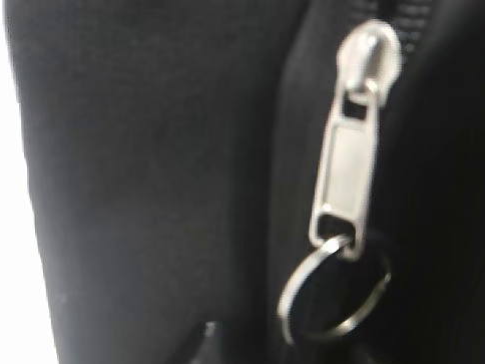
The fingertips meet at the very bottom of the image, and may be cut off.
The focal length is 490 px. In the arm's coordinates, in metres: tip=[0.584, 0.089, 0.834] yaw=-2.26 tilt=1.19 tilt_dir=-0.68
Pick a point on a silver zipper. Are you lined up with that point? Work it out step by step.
Silver zipper: at (352, 150)
Where the gripper would land, going straight down: (283, 360)
Gap right in the picture ≈ 0.012 m
Gap up in the picture ≈ 0.012 m
Picture right, in the arm's axes = (cos(yaw), sin(yaw)) = (cos(-2.26), sin(-2.26)) = (-0.636, -0.772)
Picture up, in the arm's axes = (-sin(yaw), cos(yaw)) = (0.772, -0.636)
Move = gap right · picture right + gap up · picture up = 0.012 · (-0.636, -0.772) + 0.012 · (0.772, -0.636) = (0.002, -0.017) m
Goal = tip + move = (0.584, 0.089) + (0.002, -0.017) = (0.586, 0.072) m
Distance to move = √(0.002² + (-0.017)²) = 0.017 m
Lined up (within 0.02 m)? 0.017 < 0.02, so yes
